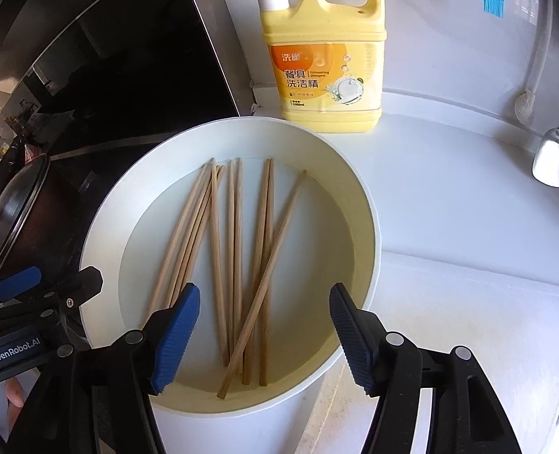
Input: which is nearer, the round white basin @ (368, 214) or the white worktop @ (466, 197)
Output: The round white basin
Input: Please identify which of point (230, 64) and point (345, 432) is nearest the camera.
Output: Point (345, 432)
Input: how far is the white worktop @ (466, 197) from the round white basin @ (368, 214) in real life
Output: ~18.2 cm
